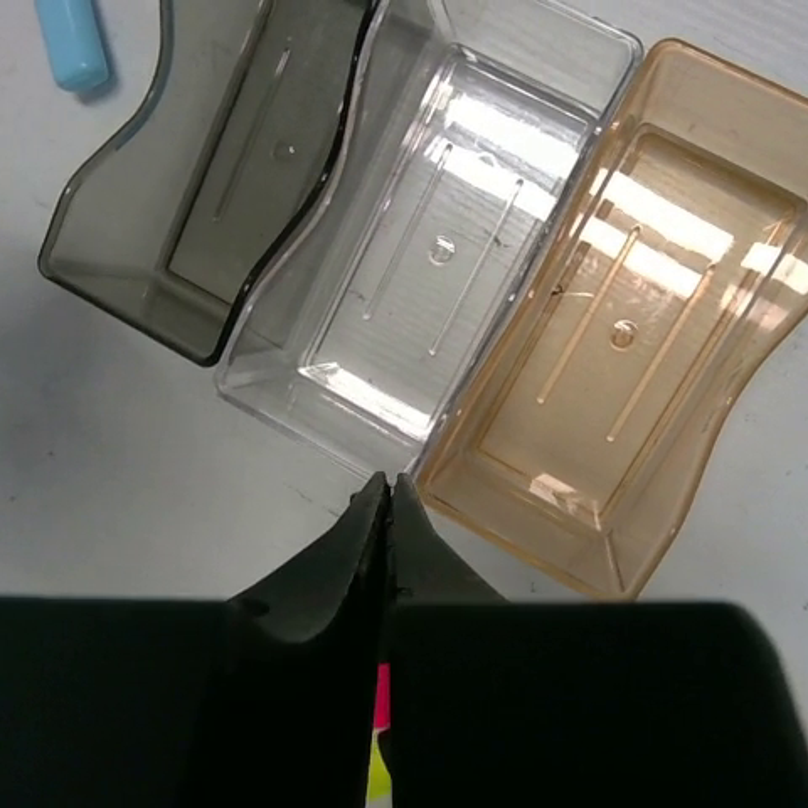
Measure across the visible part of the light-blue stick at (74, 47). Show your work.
True span ≈ 2.4 cm
Opposite edges: (48, 54), (105, 39)
Span in pixels = √((105 - 48)² + (54 - 39)²) = 59 px
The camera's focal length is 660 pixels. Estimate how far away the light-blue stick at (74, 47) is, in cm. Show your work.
Distance = focal length · true span / span in pixels = 660 · 2.4 / 59 = 26.8 cm
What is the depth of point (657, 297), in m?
0.259
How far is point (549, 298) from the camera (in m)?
0.267
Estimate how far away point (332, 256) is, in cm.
28.3
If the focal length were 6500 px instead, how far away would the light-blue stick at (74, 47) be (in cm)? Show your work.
Distance = focal length · true span / span in pixels = 6500 · 2.4 / 59 = 264.4 cm
